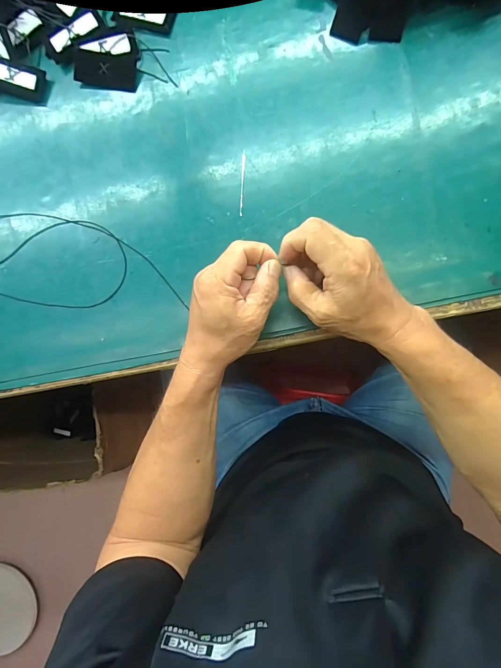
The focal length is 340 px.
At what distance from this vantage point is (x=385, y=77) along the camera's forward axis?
361 mm

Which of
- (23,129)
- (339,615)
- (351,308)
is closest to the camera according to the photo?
(339,615)

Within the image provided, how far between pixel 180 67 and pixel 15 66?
0.193 metres

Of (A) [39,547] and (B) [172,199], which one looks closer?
(B) [172,199]

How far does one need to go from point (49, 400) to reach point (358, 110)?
113.4cm

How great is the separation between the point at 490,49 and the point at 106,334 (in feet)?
1.658

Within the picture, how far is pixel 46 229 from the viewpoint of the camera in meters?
0.396

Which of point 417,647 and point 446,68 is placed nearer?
point 417,647

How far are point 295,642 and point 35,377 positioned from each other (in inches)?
14.41

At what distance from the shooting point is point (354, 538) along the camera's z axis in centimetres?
25.8

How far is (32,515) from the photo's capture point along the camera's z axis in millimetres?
1212

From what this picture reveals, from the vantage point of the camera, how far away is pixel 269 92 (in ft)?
1.225

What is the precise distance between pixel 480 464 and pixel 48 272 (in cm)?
48.3

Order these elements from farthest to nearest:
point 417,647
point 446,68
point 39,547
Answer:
1. point 39,547
2. point 446,68
3. point 417,647

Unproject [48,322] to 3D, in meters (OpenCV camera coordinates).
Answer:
(-0.232, -0.013, 0.392)

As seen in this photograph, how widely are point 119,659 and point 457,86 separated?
55.4cm

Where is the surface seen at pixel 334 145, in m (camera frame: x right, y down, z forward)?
(0.089, -0.201, 0.364)

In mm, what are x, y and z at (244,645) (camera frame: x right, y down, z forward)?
(-3, 168, 184)

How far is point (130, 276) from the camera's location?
0.384 meters

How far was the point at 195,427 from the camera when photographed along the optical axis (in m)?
0.327

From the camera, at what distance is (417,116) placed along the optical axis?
35.5 centimetres

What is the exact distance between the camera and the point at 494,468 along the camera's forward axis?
0.951 feet
